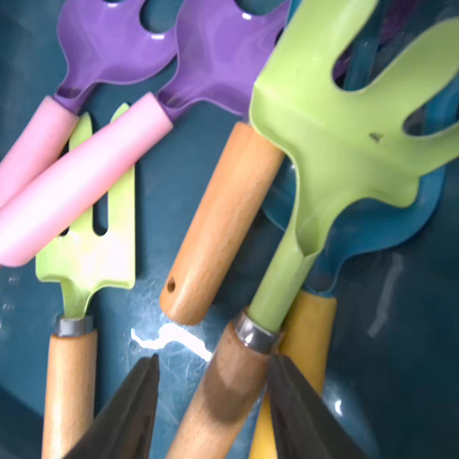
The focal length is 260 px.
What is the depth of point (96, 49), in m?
0.133
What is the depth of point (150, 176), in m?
0.131
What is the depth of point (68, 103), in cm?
13.0
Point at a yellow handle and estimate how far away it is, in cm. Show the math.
Location: (72, 352)
Edges: (46, 392), (93, 396)
Apparent size = sqrt((93 - 46)**2 + (396 - 392)**2) = 47 px
Actual size ~ 2.3 cm
Distance from the camera = focal length * actual size / apparent size = 260 * 2.3 / 47 = 12.7 cm
